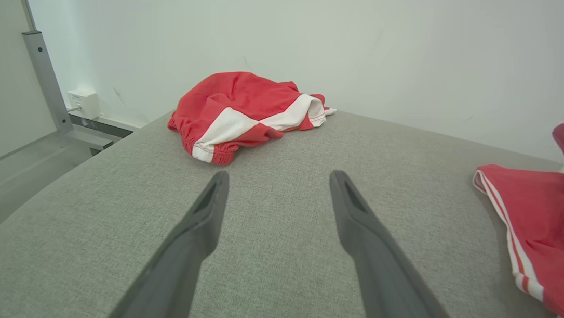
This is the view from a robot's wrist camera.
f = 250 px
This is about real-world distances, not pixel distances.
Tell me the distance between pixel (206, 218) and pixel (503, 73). It's about 73.2 cm.
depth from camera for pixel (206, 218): Pixel (206, 218) sits about 8.3 cm away.
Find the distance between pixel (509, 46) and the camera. 53.5 cm, roughly.
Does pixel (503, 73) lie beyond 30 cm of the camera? Yes.
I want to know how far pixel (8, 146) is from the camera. 64.1 cm.
